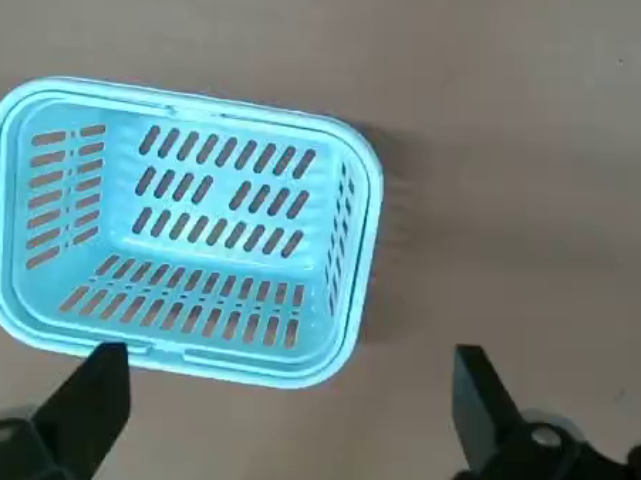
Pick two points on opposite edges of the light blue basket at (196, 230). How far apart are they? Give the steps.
True span ≈ 23.4 cm
Edge pixels: (152, 366), (195, 97)
Span in pixels = √((195 - 152)² + (366 - 97)²) = 272 px
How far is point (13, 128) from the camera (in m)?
0.445
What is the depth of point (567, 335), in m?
0.643
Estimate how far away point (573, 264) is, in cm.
62.7
